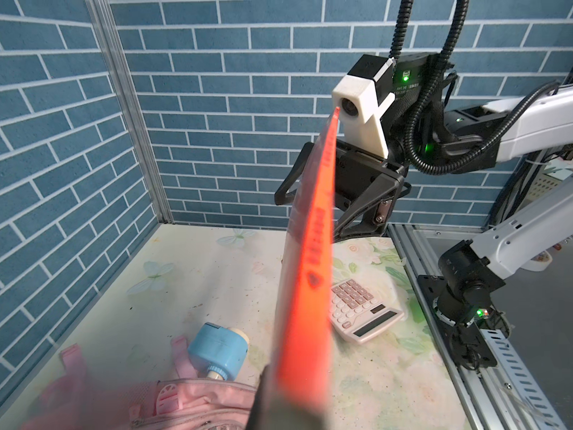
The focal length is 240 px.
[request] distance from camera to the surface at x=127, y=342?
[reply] Looking through the camera, the surface at x=127, y=342 is about 433mm away.
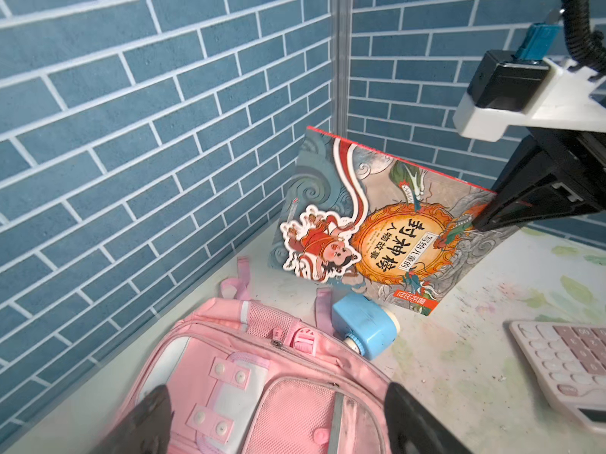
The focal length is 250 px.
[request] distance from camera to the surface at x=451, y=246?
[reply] Looking through the camera, the surface at x=451, y=246 is about 291mm away.
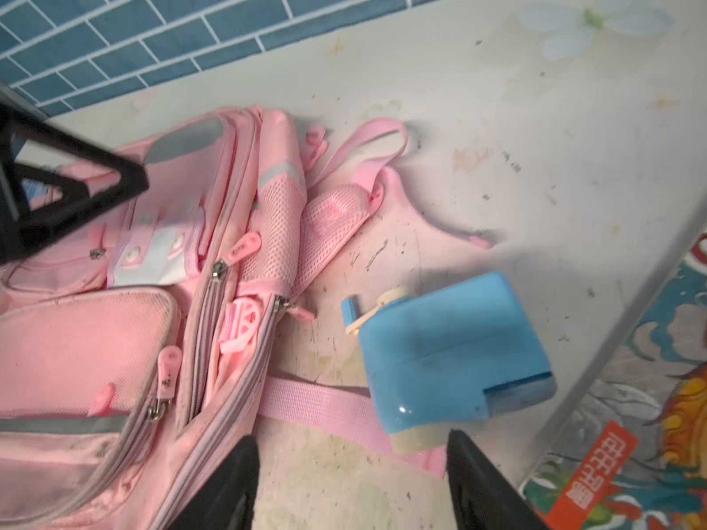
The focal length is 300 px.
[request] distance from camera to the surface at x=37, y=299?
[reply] Looking through the camera, the surface at x=37, y=299 is about 275mm away.
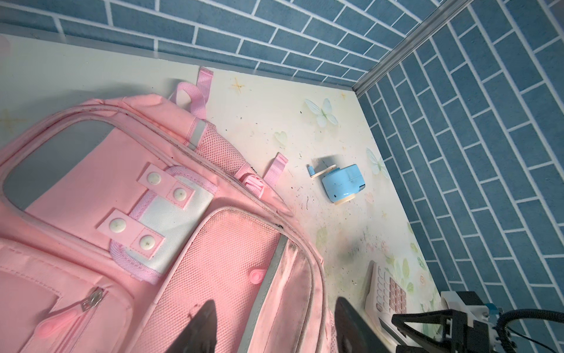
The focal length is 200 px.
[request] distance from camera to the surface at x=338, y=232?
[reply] Looking through the camera, the surface at x=338, y=232 is about 450mm away.
